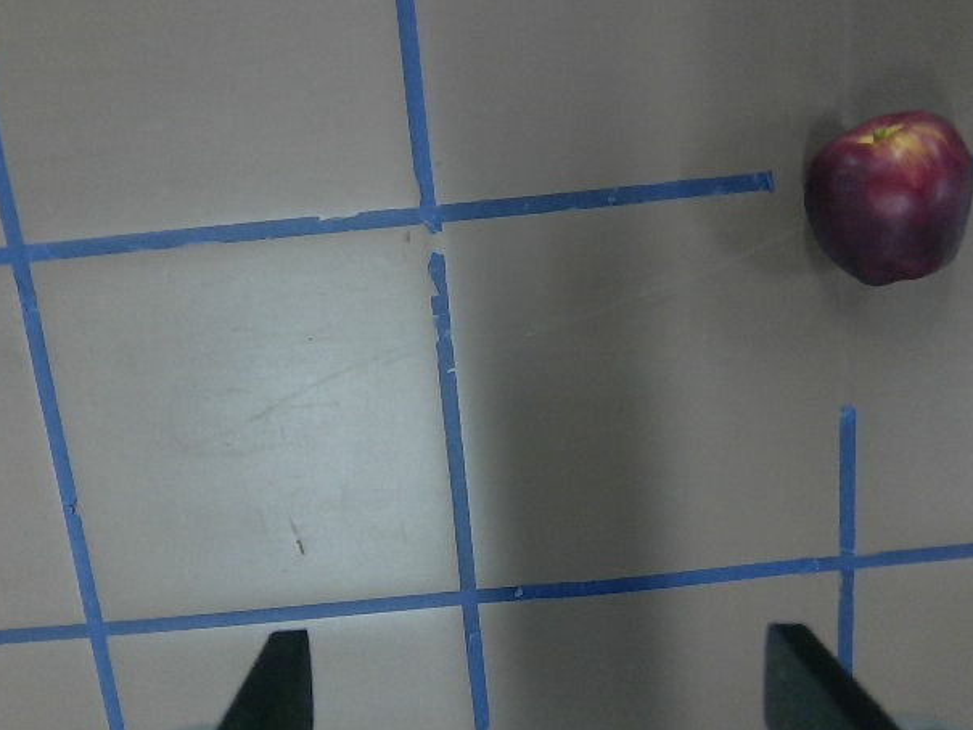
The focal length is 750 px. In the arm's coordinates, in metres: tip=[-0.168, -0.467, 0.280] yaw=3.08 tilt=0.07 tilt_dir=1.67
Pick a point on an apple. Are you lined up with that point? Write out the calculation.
Apple: pixel (886, 188)
Going straight down, the gripper lands at: (494, 385)
Error right in the image ≈ 0.191 m
Error up in the image ≈ 0.107 m
Image right, in the arm's axes = (cos(yaw), sin(yaw)) = (cos(3.08), sin(3.08)) = (-0.998, 0.062)
Image up, in the arm's axes = (-sin(yaw), cos(yaw)) = (-0.062, -0.998)
Move = error right × image right + error up × image up = 0.191 × (-0.998, 0.062) + 0.107 × (-0.062, -0.998) = (-0.197, -0.095) m
New position = tip + move = (-0.168, -0.467) + (-0.197, -0.095) = (-0.365, -0.562) m
Distance to move = √((-0.197)² + (-0.095)²) = 0.219 m
Lined up (within 0.02 m)? 0.219 ≥ 0.02, so no
